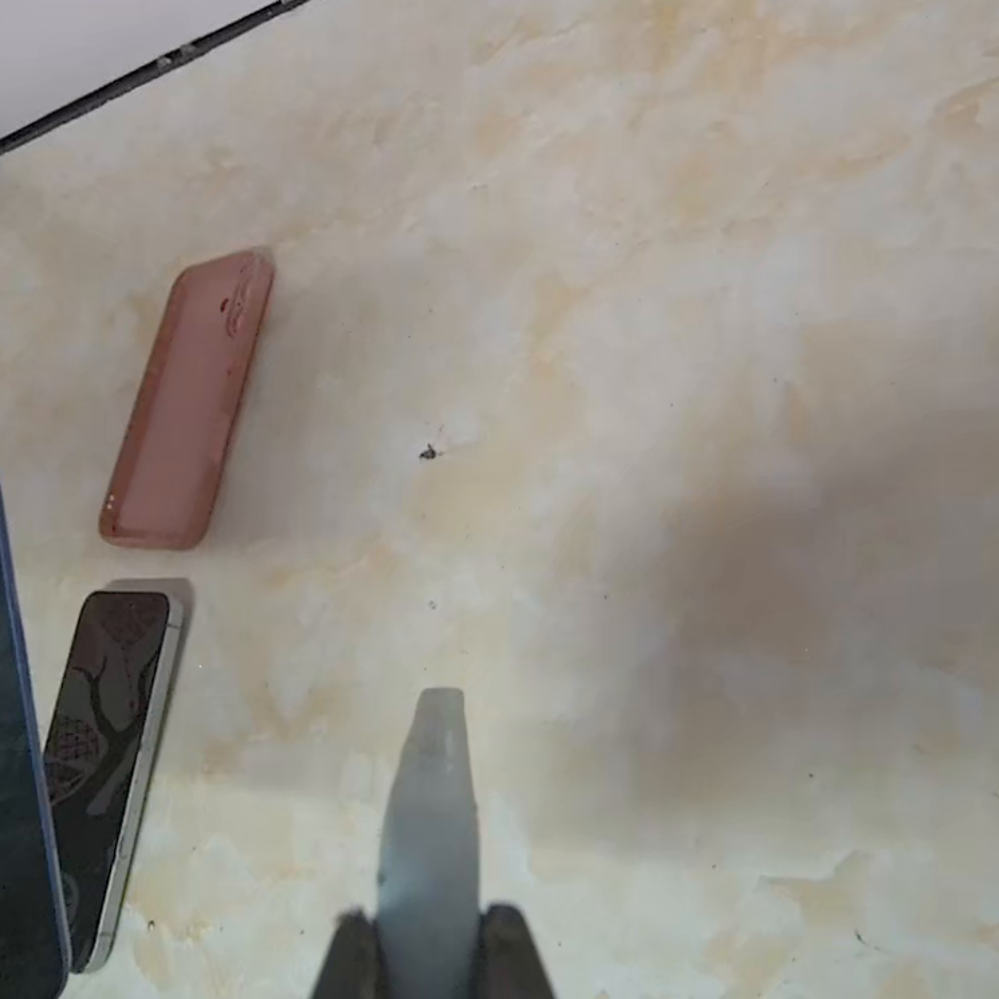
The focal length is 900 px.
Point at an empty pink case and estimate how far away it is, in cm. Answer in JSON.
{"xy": [189, 419], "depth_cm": 46.2}
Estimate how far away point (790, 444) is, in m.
0.28
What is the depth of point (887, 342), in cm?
27.6
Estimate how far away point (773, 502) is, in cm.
27.8
